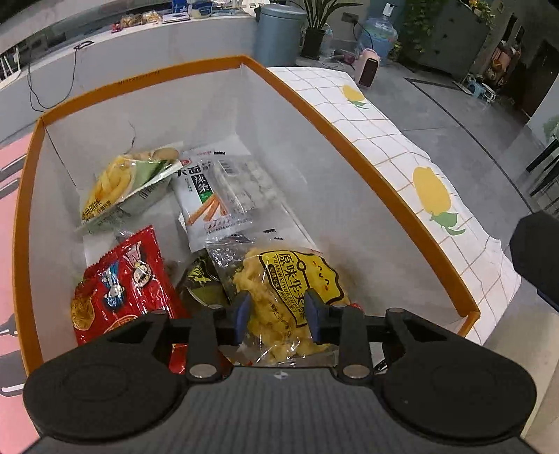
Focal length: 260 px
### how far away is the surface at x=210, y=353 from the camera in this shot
roughly 0.066 metres

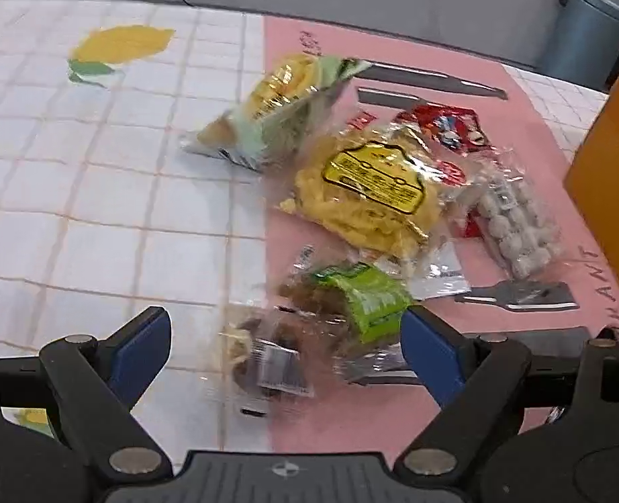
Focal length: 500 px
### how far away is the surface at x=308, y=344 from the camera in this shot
roughly 0.239 metres

